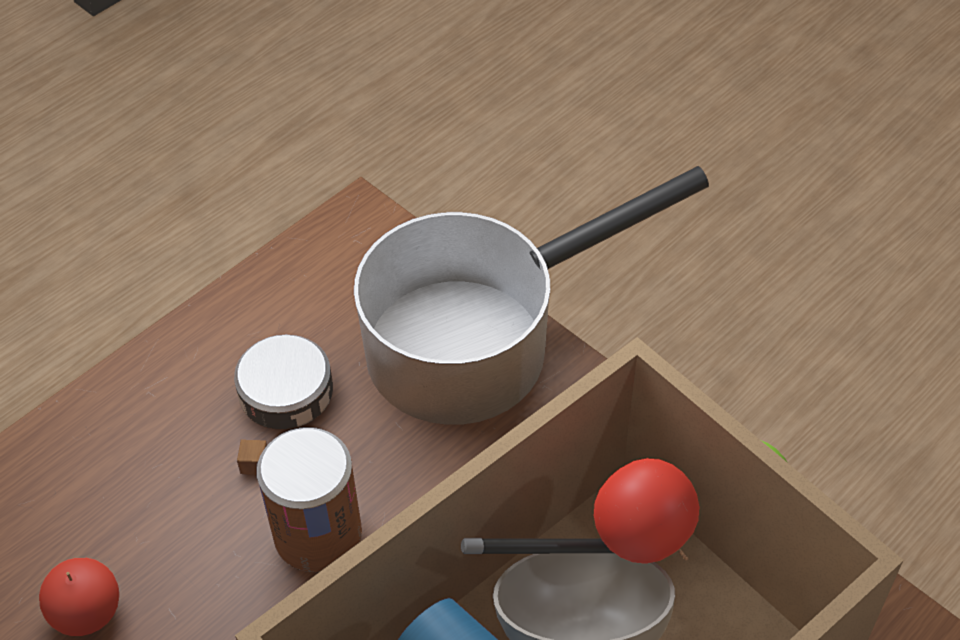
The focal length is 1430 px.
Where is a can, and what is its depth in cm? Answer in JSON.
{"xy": [283, 382], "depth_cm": 125.7}
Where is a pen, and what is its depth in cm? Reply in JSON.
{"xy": [534, 546], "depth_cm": 104.8}
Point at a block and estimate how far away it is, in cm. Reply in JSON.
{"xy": [250, 455], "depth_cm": 122.6}
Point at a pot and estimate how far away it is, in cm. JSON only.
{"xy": [473, 305], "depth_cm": 134.8}
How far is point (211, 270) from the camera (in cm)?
221.9
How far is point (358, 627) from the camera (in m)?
1.06
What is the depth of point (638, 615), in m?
1.06
